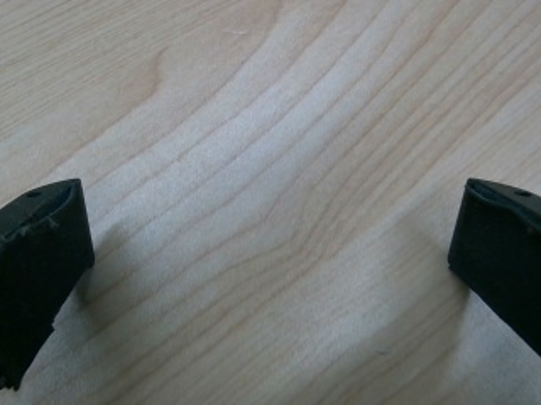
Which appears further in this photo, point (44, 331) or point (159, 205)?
point (159, 205)

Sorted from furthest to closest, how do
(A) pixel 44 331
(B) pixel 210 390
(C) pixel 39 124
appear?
(C) pixel 39 124 → (B) pixel 210 390 → (A) pixel 44 331

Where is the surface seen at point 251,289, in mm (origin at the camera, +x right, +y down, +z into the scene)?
(-5, 22, 93)

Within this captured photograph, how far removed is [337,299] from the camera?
0.094 metres

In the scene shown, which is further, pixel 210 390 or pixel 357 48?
pixel 357 48

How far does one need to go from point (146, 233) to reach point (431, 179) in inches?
3.21

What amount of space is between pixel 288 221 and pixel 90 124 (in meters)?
0.067

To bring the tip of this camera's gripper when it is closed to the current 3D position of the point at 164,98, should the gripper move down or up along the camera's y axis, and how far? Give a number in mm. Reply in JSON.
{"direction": "up", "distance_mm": 35}

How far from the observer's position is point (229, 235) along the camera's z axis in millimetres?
98

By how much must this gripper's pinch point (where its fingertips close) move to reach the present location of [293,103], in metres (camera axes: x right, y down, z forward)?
(0.005, -0.033, 0.003)

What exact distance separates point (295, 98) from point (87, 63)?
0.069m

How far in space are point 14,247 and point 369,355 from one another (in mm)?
79

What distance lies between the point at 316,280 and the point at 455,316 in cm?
3.5

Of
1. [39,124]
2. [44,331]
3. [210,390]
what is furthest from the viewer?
[39,124]

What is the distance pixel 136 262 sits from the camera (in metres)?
0.094

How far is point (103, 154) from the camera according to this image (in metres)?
0.105

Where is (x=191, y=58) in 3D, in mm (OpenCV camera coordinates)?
(-26, -48, 119)

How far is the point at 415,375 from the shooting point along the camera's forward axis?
0.089 metres

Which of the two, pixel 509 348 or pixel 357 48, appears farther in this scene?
pixel 357 48

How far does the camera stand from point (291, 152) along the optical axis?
0.356ft

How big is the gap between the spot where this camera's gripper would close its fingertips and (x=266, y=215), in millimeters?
12

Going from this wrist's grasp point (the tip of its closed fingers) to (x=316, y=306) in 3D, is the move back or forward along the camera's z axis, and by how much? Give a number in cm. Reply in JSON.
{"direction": "back", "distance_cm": 1.9}

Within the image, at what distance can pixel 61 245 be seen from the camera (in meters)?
0.070

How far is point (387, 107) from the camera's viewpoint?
11.6 cm

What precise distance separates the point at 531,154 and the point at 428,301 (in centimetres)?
5.7

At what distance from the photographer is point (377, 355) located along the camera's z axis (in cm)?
9.0

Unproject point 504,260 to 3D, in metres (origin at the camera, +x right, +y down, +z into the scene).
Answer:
(0.045, 0.011, 0.074)
